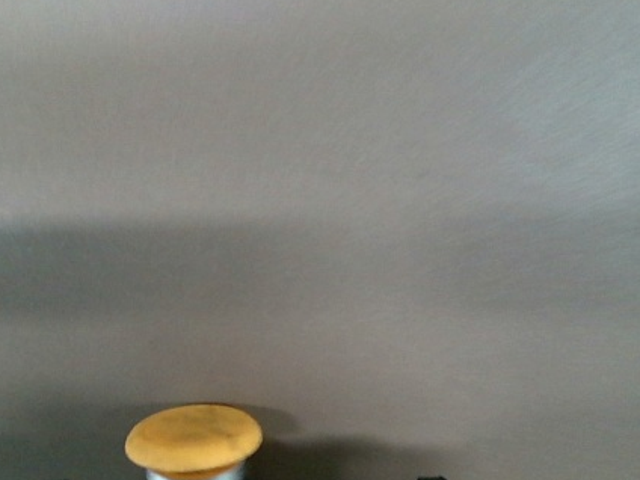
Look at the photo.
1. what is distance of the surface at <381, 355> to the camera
It's roughly 180 millimetres from the lens.
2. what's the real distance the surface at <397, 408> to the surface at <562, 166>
Around 86 millimetres, point to point.
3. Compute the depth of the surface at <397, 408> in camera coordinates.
Roughly 180 millimetres.
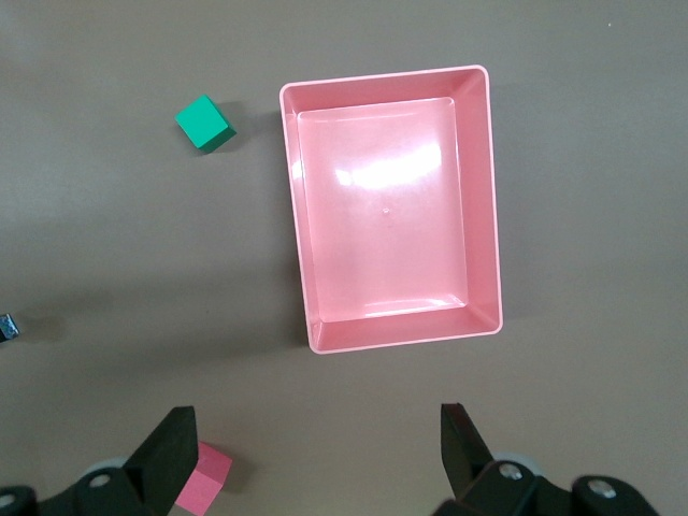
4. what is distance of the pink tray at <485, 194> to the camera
It's roughly 513 millimetres from the lens.
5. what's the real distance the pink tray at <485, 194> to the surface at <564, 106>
Around 197 millimetres, point to point.
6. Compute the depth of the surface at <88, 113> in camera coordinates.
Roughly 554 millimetres.
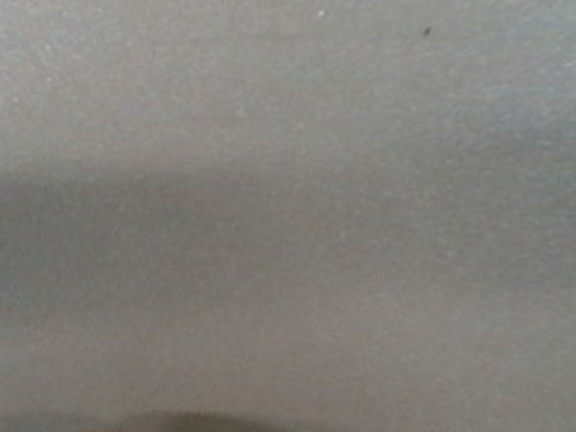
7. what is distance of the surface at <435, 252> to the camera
It's roughly 157 millimetres from the lens.
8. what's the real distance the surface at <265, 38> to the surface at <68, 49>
Around 37 millimetres, point to point.
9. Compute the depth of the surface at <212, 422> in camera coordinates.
Roughly 162 millimetres.
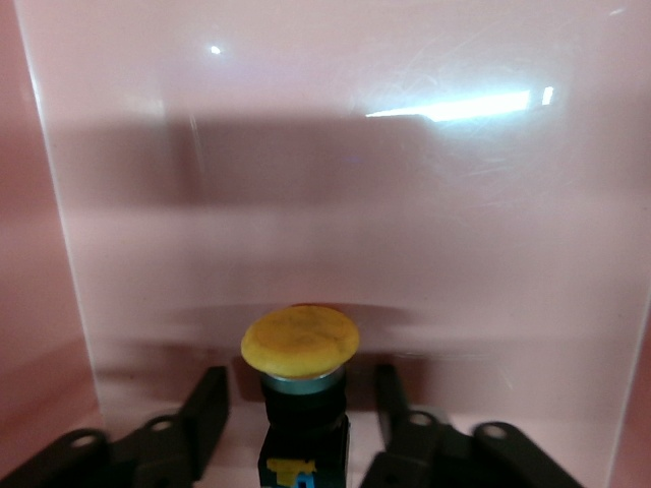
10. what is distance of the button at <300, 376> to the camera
It's roughly 123 millimetres from the lens.
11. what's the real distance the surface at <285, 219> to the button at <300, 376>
Around 54 millimetres, point to point.
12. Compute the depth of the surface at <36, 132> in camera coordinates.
Roughly 139 millimetres.
